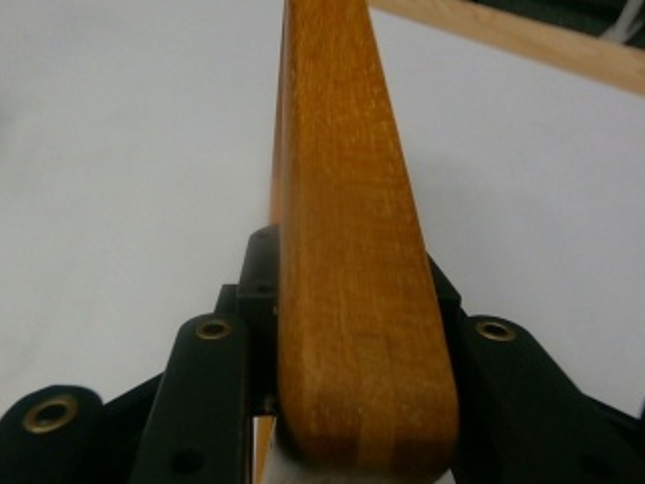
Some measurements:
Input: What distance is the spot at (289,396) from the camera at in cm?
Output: The spot at (289,396) sits about 6.4 cm away.
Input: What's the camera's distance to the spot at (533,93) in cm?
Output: Around 28.9 cm.
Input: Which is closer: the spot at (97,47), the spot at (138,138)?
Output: The spot at (138,138), it seems.
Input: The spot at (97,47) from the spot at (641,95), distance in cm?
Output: Just about 41.1 cm.
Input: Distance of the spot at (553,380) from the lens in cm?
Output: The spot at (553,380) sits about 6.5 cm away.
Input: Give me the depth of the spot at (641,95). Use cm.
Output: It's 31.4 cm away.
